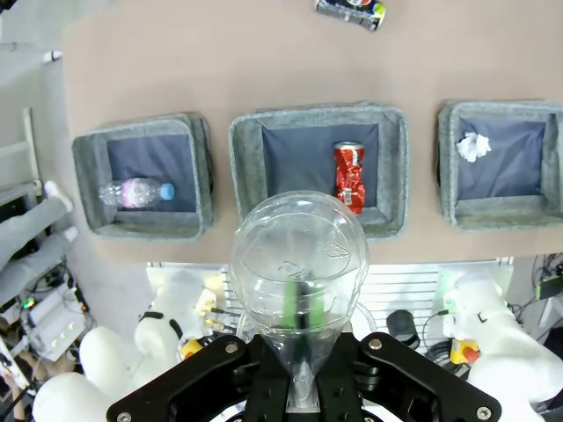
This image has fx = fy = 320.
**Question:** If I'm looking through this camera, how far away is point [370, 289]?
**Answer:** Point [370, 289] is at a depth of 0.816 metres.

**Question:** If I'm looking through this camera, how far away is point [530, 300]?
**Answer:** Point [530, 300] is at a depth of 1.567 metres.

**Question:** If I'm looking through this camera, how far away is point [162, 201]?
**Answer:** Point [162, 201] is at a depth of 0.638 metres.

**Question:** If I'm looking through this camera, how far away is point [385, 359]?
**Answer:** Point [385, 359] is at a depth of 0.092 metres.

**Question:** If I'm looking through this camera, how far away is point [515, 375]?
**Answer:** Point [515, 375] is at a depth of 0.427 metres.

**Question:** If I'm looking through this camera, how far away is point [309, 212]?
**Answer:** Point [309, 212] is at a depth of 0.116 metres.

